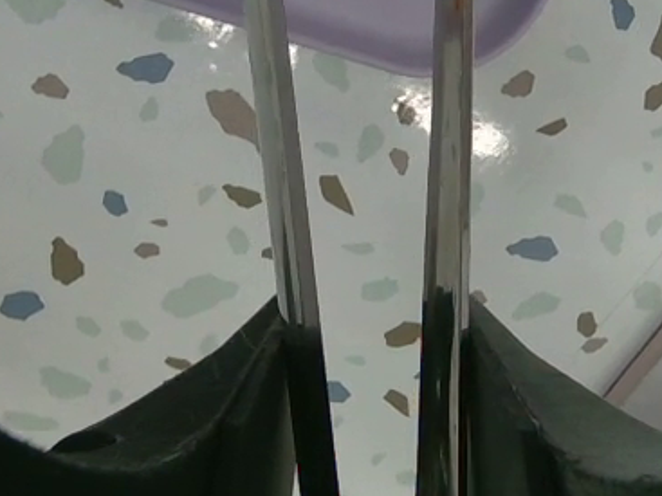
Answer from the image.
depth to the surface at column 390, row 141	9.1 in
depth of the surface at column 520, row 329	11.1 in
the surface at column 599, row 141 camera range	9.3 in
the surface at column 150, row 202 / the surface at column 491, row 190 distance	4.6 in
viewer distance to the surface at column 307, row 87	8.7 in
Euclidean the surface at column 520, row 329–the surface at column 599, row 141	3.3 in
